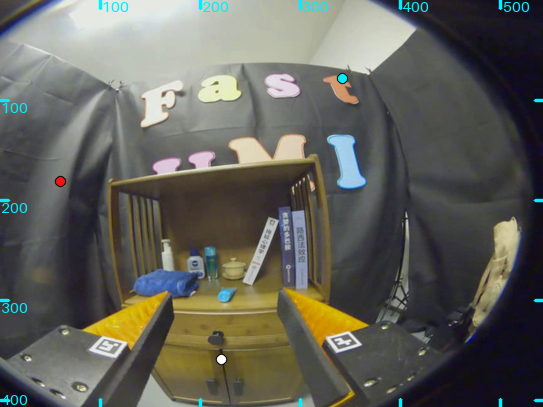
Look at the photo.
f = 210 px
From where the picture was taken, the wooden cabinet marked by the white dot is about 378 mm away.
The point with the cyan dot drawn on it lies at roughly 1081 mm from the camera.
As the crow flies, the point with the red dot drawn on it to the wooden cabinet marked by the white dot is 935 mm.
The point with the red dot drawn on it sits 487 mm from the camera.
